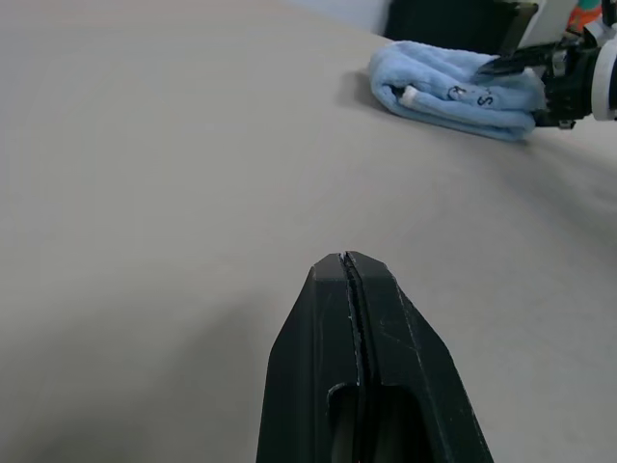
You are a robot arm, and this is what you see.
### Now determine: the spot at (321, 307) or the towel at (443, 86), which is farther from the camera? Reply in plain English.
Between the spot at (321, 307) and the towel at (443, 86), the more distant from the lens is the towel at (443, 86).

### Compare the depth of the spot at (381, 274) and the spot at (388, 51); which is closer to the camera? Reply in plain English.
Weighing the spot at (381, 274) against the spot at (388, 51) for camera distance, the nearer is the spot at (381, 274).

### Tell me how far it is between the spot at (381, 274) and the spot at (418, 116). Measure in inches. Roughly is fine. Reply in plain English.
A straight line from the spot at (381, 274) to the spot at (418, 116) would be 14 inches long.

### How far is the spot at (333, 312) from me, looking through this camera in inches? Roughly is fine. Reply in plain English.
The camera sees the spot at (333, 312) at a depth of 3 inches.

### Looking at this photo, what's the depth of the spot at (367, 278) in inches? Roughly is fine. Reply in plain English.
The depth of the spot at (367, 278) is 3 inches.

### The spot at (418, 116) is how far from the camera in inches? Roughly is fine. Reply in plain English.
The range from the camera to the spot at (418, 116) is 15 inches.

